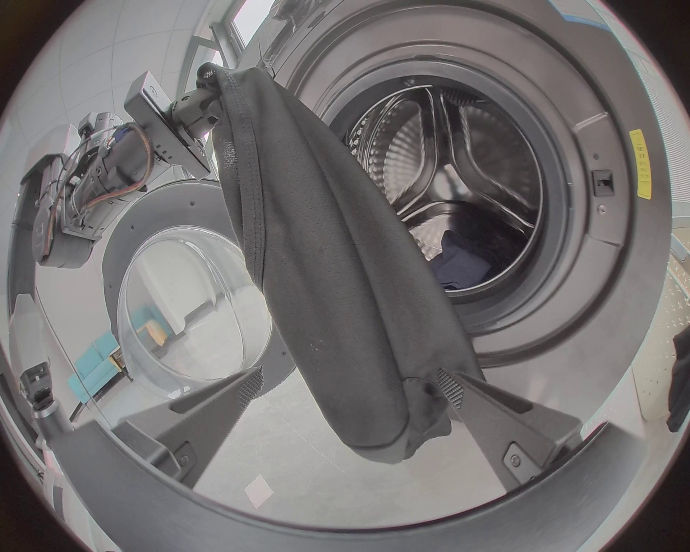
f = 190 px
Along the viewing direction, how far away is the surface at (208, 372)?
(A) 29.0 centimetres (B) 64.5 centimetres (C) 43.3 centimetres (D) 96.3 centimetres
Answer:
A
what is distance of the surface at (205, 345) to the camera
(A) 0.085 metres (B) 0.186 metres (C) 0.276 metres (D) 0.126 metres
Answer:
C
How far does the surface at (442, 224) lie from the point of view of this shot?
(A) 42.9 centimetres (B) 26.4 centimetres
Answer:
A
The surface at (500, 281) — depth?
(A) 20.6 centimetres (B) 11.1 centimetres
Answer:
A
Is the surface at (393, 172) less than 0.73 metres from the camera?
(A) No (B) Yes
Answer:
B
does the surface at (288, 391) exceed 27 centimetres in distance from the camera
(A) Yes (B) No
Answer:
A
